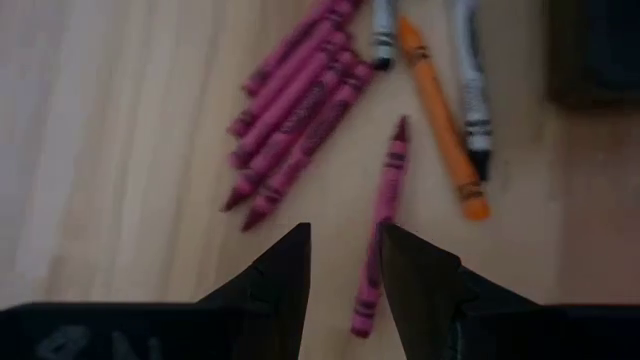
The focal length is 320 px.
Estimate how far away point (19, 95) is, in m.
0.181
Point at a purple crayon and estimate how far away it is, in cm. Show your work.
Location: (321, 129)
Endpoints: (244, 230), (369, 64)
Size in pixels = sqrt((369 - 244)^2 + (230 - 64)^2) = 208 px
Real size ≈ 9.1 cm
Distance from the camera = focal length * real size / size in pixels = 320 * 9.1 / 208 = 14.0 cm
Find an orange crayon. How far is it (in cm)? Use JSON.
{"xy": [463, 174], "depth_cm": 12.8}
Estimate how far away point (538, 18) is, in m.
0.134
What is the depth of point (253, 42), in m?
0.158
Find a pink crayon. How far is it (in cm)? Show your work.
Location: (250, 145)
Endpoints: (232, 166), (343, 32)
Size in pixels = sqrt((343 - 232)^2 + (166 - 32)^2) = 174 px
Real size ≈ 7.8 cm
Distance from the camera = focal length * real size / size in pixels = 320 * 7.8 / 174 = 14.3 cm
